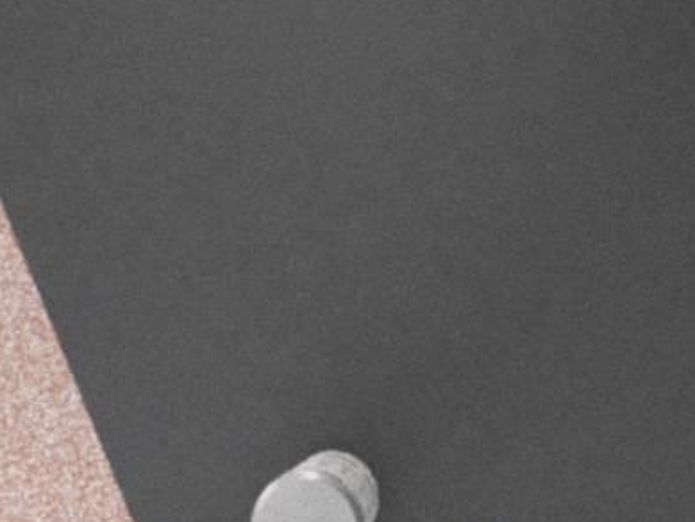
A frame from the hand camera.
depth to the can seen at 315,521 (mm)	383
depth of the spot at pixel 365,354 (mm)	517
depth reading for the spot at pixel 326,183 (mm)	545
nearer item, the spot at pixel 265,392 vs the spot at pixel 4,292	spot at pixel 265,392
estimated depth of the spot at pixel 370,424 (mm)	508
